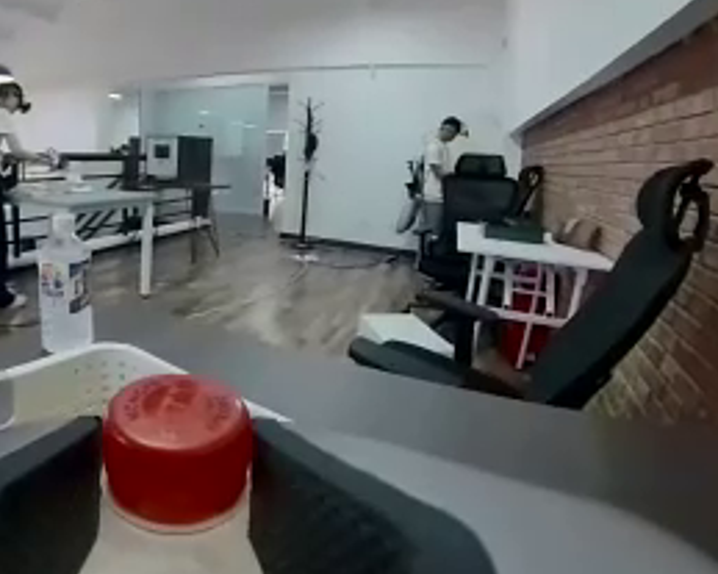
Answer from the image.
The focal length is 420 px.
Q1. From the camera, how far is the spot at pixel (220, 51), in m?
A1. roughly 4.73 meters

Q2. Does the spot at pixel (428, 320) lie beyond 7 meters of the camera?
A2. no

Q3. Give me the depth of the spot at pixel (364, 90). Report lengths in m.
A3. roughly 4.61 meters

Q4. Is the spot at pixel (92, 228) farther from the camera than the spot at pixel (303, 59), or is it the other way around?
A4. the spot at pixel (303, 59)

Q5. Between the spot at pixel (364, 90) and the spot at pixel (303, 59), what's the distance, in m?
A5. roughly 0.84 meters

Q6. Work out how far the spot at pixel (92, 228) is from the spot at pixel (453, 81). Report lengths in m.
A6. roughly 4.32 meters

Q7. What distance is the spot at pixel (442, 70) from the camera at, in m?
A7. roughly 4.40 meters

